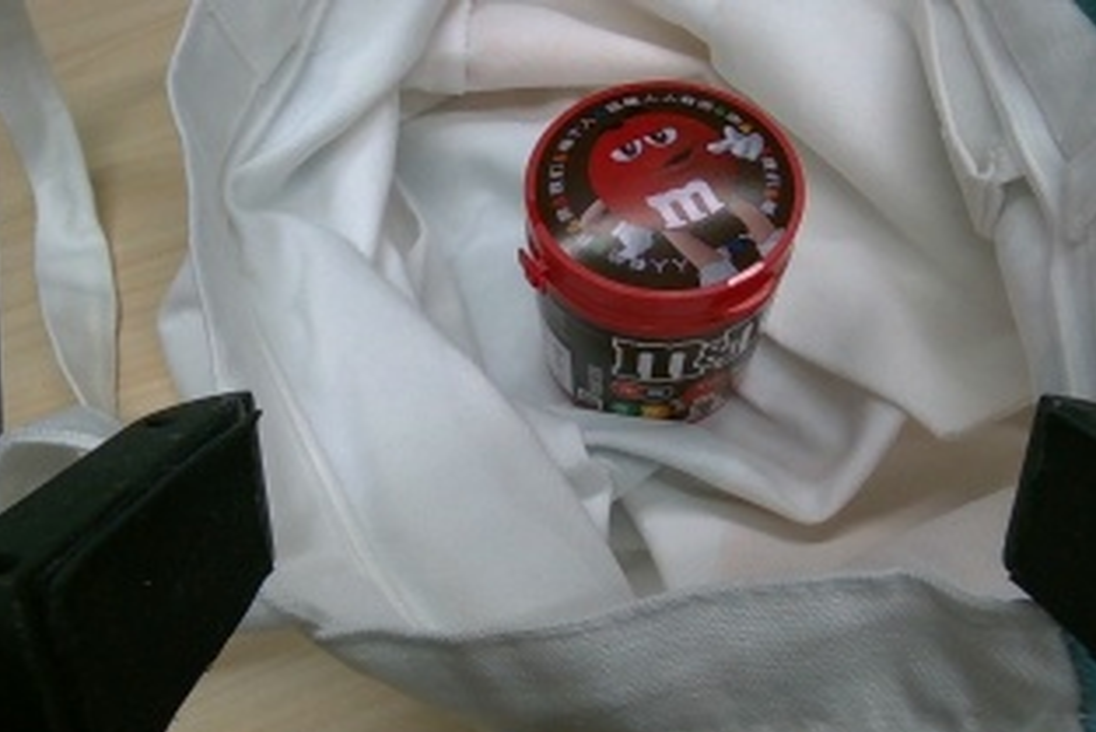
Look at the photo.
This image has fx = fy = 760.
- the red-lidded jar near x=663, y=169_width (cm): 5.7
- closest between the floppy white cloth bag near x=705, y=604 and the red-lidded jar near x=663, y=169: floppy white cloth bag
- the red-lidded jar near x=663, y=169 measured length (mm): 82
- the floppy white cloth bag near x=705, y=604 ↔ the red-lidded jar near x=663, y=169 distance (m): 0.103
